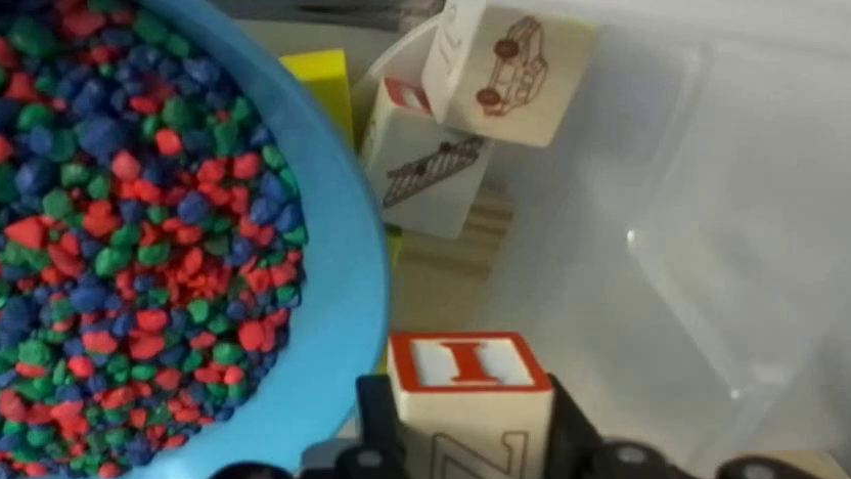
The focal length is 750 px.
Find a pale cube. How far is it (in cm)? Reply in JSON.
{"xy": [476, 462], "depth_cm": 14.8}
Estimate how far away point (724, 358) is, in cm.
31.2
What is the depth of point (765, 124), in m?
0.24
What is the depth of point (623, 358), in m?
0.31
